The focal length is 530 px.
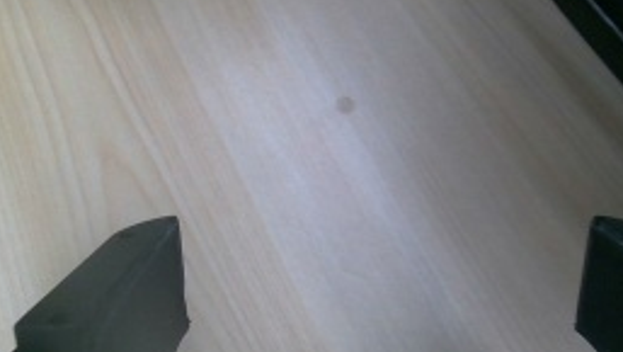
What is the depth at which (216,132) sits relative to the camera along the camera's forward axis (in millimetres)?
180

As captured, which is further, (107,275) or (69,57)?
(69,57)

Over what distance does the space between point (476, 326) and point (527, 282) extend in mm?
20

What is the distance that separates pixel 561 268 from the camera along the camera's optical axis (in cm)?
15.0

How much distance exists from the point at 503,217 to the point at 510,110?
1.48 inches

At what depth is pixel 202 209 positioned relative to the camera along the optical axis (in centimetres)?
17.0

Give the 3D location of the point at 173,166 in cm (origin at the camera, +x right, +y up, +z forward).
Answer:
(-4.5, 0.3, 17.7)

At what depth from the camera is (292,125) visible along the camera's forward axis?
0.179 metres

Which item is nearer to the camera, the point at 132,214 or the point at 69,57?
the point at 132,214

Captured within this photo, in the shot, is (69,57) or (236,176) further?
(69,57)

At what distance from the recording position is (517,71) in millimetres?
178

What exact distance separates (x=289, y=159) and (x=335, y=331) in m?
0.057

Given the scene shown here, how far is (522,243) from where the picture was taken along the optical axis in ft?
0.506

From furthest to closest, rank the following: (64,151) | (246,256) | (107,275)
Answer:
(64,151), (246,256), (107,275)

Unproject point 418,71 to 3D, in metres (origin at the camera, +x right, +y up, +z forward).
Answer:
(0.037, 0.035, 0.182)

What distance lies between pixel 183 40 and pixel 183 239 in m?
0.076

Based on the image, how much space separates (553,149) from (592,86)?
2.8 cm

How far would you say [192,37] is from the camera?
197mm

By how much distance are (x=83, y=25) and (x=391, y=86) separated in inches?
4.62

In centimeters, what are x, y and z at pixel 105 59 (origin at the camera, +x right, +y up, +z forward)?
(-7.4, 4.2, 19.7)

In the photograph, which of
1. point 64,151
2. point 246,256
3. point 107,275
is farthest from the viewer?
point 64,151

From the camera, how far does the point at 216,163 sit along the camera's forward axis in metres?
0.176

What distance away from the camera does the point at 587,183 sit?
0.524 ft
